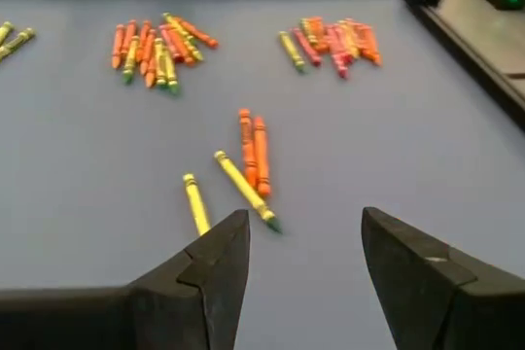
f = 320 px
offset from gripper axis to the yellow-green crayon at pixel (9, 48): left 30.2 cm, then up 6.5 cm
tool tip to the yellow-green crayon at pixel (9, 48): 41.4 cm
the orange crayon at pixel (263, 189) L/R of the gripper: left
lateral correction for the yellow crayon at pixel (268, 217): left
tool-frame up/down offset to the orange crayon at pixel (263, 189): down 4.1 cm
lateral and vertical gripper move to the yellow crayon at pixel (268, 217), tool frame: left 1.5 cm, then down 5.5 cm
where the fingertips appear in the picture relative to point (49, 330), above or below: above
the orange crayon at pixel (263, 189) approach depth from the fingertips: 13.2 cm
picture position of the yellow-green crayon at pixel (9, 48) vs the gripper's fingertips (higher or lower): higher
